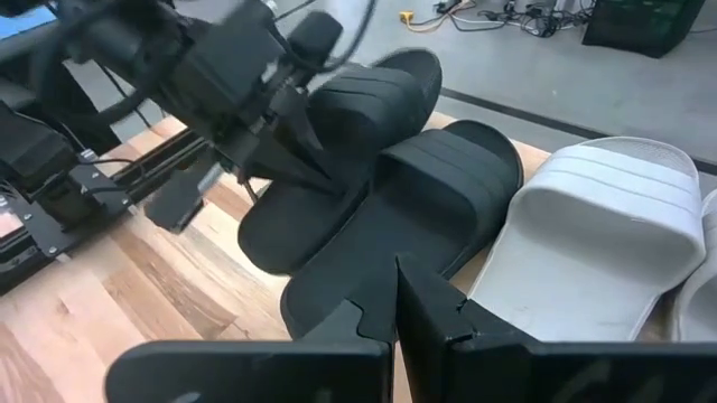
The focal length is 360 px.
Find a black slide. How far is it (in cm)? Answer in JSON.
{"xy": [446, 180], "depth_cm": 23.8}
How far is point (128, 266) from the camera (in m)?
0.488
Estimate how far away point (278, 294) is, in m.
0.432
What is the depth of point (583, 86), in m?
2.049
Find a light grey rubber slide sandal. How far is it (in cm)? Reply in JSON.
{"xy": [598, 246], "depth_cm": 22.9}
